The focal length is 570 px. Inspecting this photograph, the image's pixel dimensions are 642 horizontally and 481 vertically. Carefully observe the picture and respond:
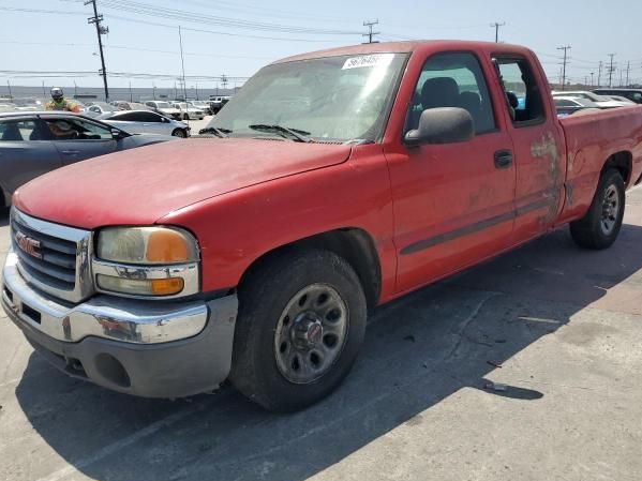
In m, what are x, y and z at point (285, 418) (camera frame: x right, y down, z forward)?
(-0.18, 0.89, 2.88)

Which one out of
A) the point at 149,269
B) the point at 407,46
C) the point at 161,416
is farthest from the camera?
the point at 407,46

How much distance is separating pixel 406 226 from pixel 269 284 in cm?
99

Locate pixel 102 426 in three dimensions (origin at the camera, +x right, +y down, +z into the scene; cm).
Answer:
(-109, 93, 287)

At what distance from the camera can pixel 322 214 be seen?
2.77 metres

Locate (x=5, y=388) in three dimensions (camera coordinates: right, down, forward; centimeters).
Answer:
(-180, 84, 328)

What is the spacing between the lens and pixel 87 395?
10.4 ft

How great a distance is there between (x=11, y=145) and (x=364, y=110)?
656 cm

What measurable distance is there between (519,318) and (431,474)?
75.0 inches

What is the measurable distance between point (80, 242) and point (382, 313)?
2.35 metres

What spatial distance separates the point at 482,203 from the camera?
372 cm

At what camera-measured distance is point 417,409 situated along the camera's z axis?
2.92 metres

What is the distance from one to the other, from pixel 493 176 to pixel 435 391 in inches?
58.7

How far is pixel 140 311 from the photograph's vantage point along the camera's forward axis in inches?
93.0

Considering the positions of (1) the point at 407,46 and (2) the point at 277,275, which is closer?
(2) the point at 277,275

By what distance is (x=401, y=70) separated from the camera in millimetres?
3380

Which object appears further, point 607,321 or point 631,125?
point 631,125

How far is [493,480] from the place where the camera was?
93.3 inches

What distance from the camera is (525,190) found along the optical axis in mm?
4087

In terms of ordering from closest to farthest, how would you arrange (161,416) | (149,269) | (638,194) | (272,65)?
(149,269), (161,416), (272,65), (638,194)

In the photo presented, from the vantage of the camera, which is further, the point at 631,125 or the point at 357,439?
the point at 631,125

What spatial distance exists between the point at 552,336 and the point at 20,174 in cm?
719

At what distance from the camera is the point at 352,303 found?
9.96 feet
